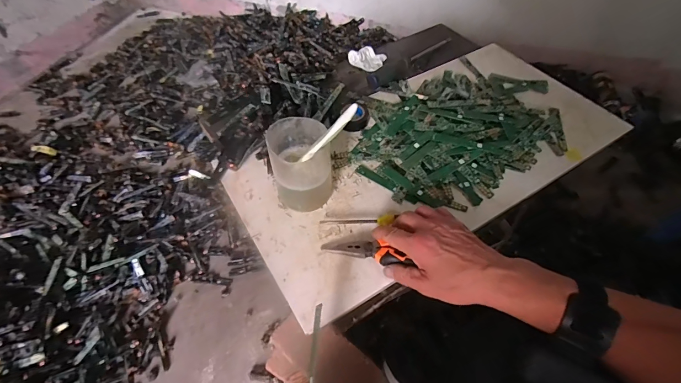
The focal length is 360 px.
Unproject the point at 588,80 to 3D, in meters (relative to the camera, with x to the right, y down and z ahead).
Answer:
(0.750, -0.337, 1.079)

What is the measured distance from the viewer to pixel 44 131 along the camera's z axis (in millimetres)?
1085

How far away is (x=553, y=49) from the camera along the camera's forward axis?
1.17 meters

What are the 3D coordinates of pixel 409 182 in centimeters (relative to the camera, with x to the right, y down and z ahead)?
(9.5, -1.3, 49.0)

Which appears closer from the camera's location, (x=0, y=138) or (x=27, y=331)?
(x=27, y=331)

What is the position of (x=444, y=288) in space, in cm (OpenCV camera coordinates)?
(10.3, 9.6, 35.2)

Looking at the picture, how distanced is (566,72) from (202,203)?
45.43 inches

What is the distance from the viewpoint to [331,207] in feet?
1.56

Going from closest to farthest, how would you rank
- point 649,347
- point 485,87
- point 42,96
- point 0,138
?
point 649,347 → point 485,87 → point 0,138 → point 42,96

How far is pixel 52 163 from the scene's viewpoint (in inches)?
39.82

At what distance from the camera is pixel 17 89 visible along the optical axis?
1197 millimetres

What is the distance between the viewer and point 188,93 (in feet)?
4.06

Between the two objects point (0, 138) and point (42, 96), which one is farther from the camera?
point (42, 96)

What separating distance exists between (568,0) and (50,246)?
1.56 m

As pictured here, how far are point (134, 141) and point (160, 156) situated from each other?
103 millimetres

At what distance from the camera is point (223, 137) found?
546 mm

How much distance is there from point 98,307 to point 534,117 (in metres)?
0.95

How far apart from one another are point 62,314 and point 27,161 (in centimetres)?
50.3

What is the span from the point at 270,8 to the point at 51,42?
30.74 inches

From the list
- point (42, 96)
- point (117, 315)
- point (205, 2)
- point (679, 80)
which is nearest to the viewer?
point (117, 315)

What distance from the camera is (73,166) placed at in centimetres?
103.5

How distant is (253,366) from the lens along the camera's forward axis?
0.76 m
